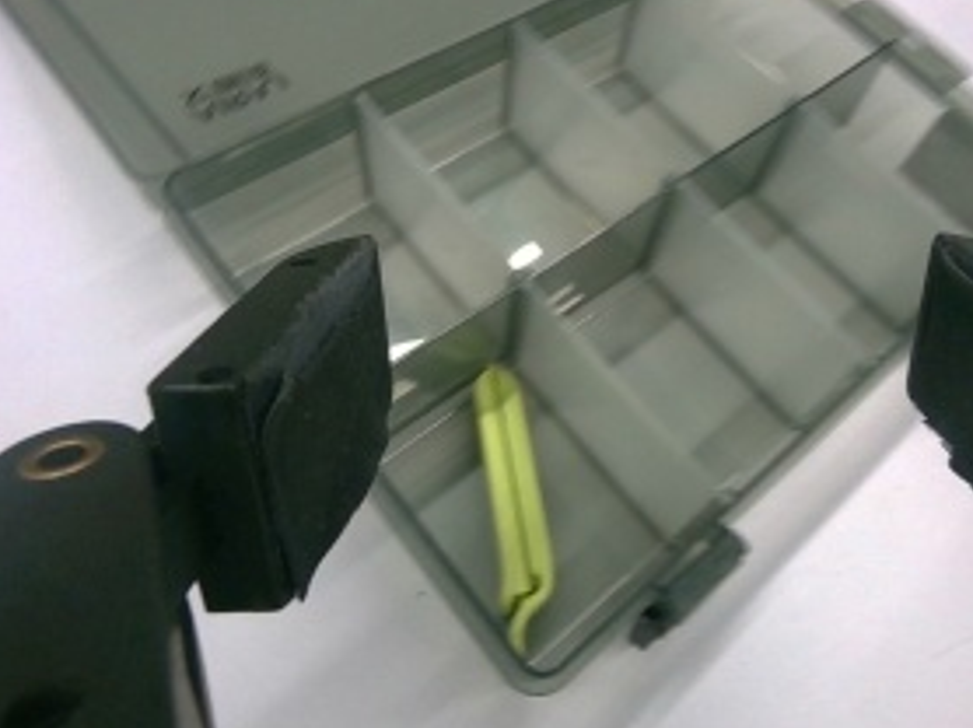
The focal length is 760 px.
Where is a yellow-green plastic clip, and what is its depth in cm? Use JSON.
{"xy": [523, 544], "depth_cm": 17.1}
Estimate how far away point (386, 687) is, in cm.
15.8
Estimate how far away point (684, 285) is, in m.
0.207
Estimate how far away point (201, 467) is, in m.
0.070
